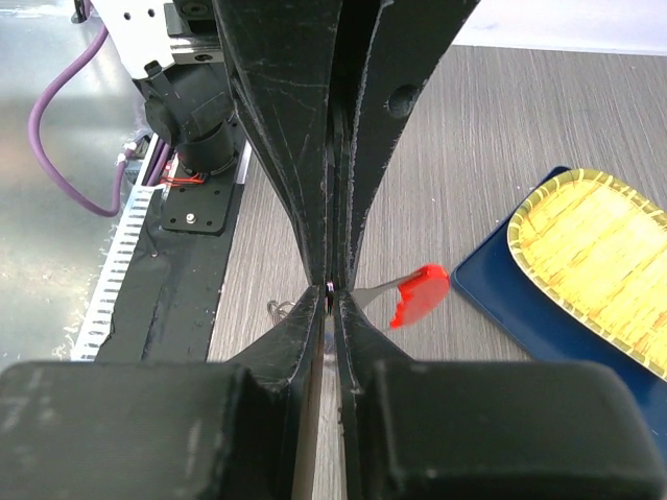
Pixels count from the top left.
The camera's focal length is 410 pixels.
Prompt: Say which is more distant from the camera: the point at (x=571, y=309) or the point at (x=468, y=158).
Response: the point at (x=468, y=158)

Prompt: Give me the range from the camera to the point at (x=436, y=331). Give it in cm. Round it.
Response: 39 centimeters

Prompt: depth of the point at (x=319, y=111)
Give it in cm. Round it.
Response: 9 centimeters

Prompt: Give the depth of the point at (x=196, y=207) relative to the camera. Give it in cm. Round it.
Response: 45 centimeters

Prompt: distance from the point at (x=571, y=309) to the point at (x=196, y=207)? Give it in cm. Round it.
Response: 39 centimeters

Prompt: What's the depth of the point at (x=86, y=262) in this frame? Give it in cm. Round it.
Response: 42 centimeters

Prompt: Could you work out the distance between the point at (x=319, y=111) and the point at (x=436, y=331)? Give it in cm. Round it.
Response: 33 centimeters

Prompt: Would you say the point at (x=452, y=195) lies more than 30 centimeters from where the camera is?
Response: yes

